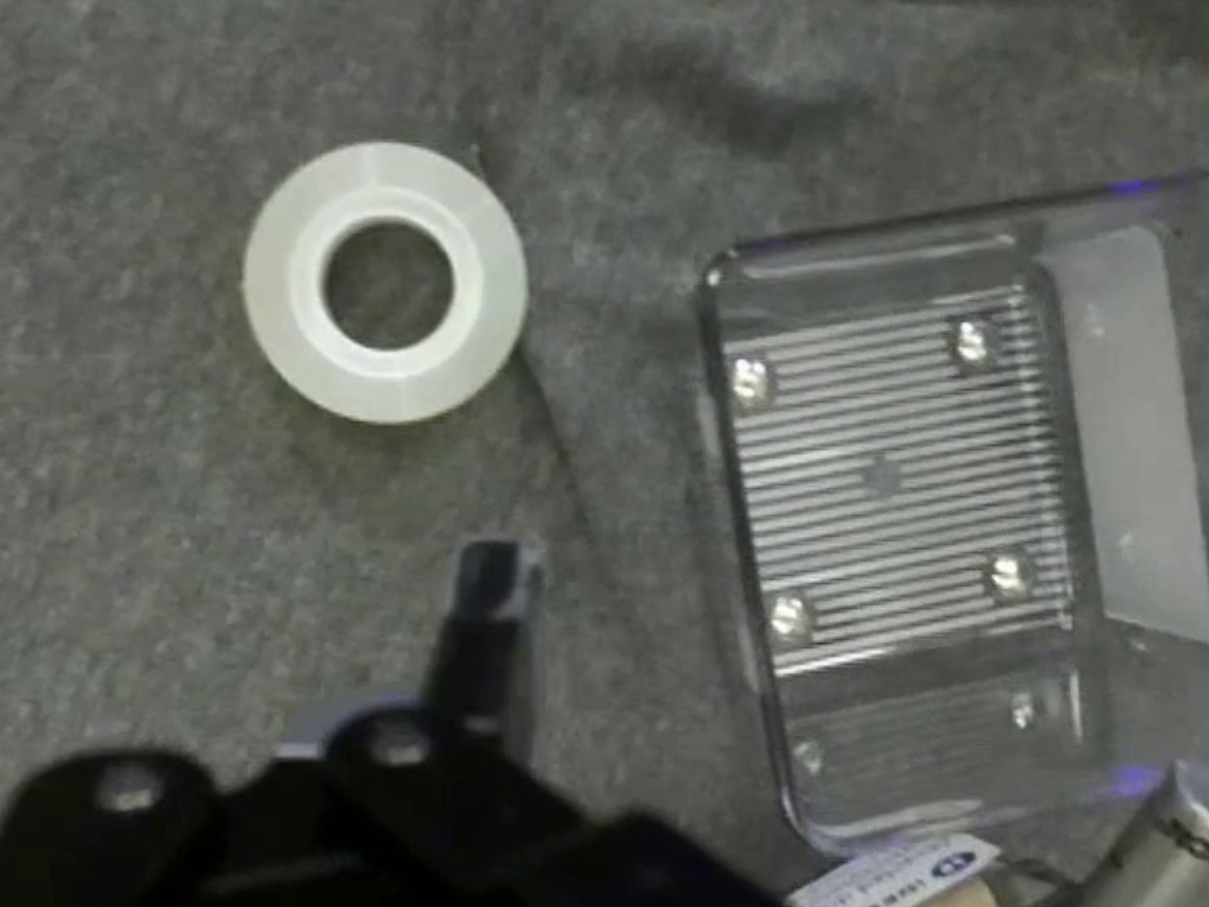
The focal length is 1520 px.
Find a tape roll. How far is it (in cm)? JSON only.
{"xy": [379, 182], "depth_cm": 29.1}
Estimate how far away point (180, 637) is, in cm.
30.4
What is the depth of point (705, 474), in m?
0.318
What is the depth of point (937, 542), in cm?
32.8
